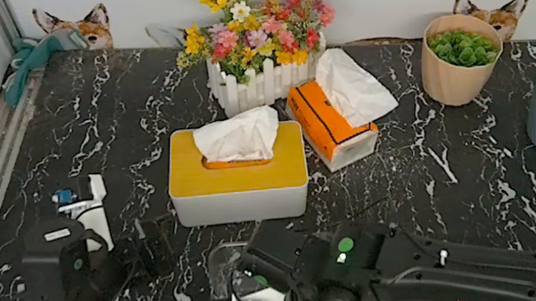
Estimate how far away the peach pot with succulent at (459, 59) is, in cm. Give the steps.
True size ≈ 12.5 cm
Edges: (422, 59), (496, 59)
Size in the image = 496 - 422 = 74 px
Focal length ≈ 610 px
Depth = focal length * true size / size in the image = 610 * 12.5 / 74 = 103.0 cm
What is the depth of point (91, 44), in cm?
127.2
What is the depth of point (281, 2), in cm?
107.2
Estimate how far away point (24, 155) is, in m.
1.086
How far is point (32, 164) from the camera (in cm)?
107.2
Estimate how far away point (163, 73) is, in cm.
121.0
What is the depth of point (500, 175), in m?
1.048
